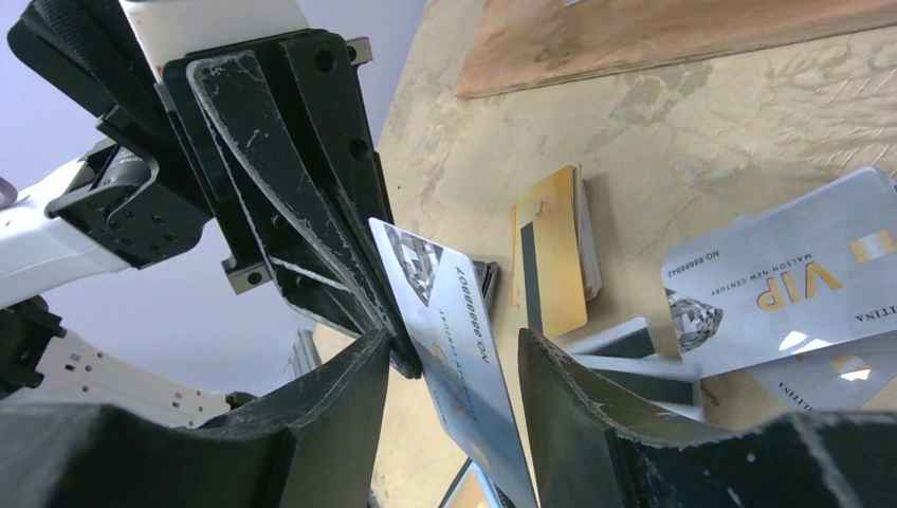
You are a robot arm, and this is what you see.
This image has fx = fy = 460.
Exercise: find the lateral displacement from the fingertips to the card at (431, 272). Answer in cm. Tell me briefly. Looks like 0.5 cm to the left.
